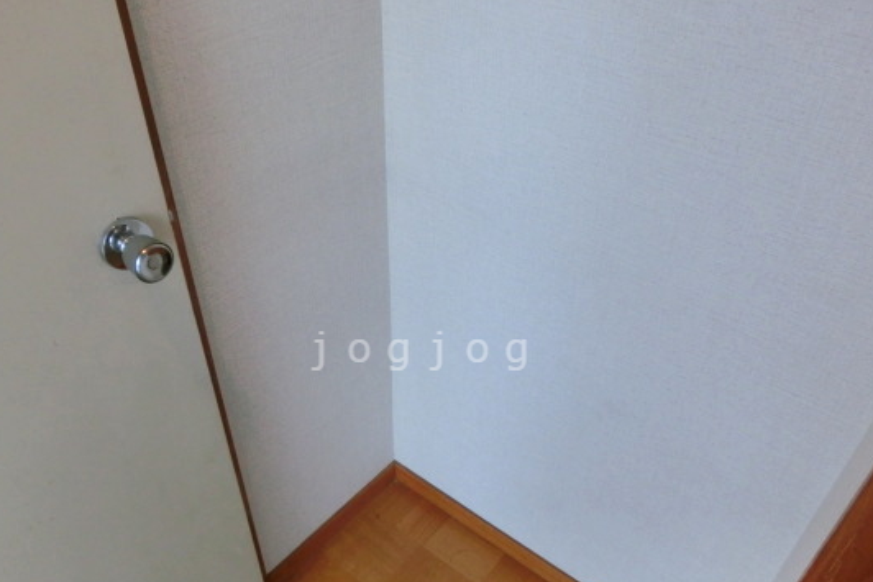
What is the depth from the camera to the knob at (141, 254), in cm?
82.3
